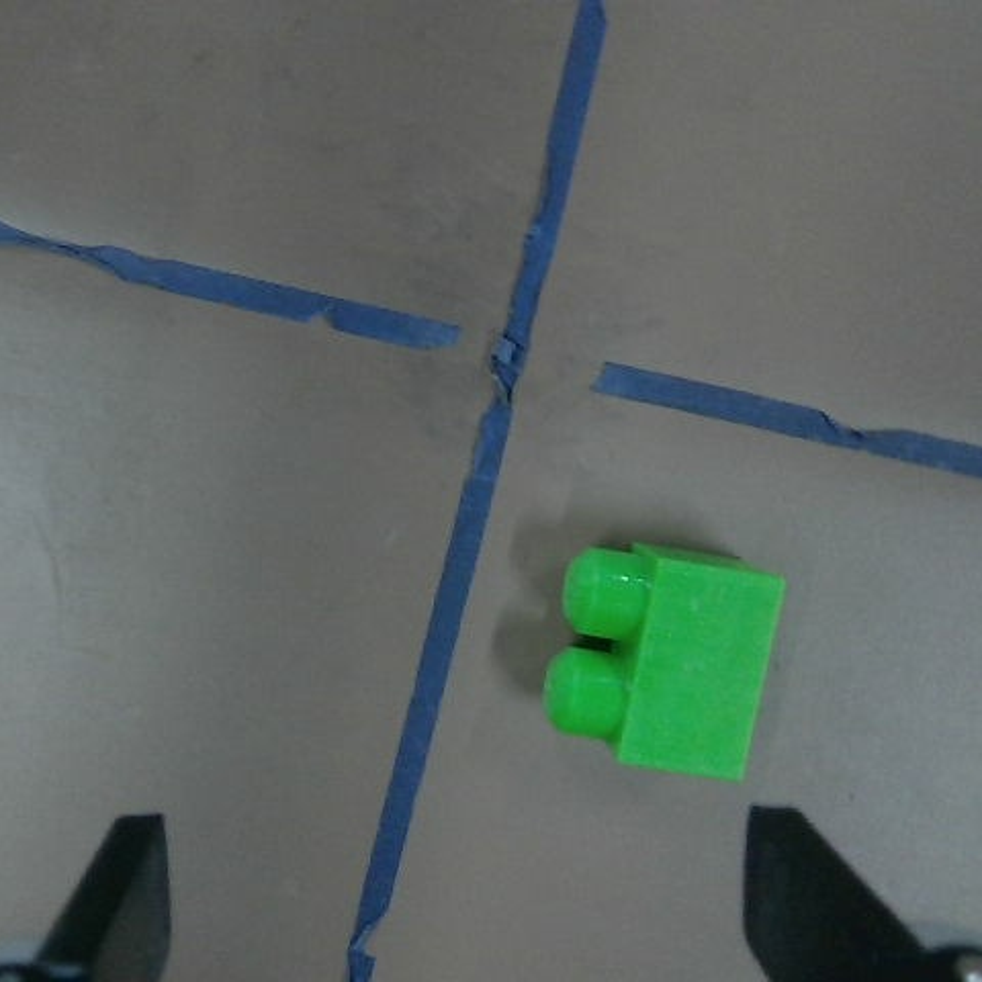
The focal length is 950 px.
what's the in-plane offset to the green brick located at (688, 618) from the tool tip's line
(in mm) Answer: 77 mm right and 8 mm up
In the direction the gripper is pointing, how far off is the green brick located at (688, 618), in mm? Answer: 117 mm
